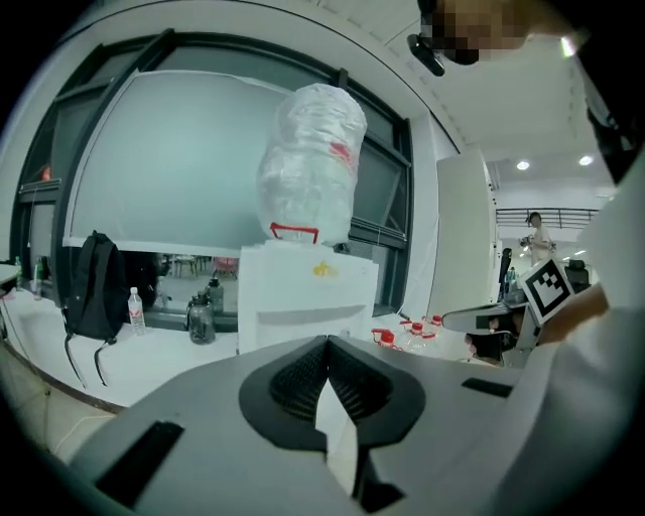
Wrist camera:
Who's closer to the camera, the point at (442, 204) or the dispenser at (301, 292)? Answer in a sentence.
That would be the dispenser at (301, 292).

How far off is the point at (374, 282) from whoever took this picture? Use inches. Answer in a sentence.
I'd estimate 13.7 inches.

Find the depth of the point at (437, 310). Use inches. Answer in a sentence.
That's 40.0 inches.

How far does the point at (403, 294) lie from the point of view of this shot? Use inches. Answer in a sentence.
That's 51.0 inches.

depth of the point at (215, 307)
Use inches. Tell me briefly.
32.2 inches.

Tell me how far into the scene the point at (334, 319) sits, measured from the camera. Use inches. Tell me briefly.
Depth: 13.2 inches.

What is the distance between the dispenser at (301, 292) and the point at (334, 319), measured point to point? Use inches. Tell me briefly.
Roughly 5.2 inches in a straight line.

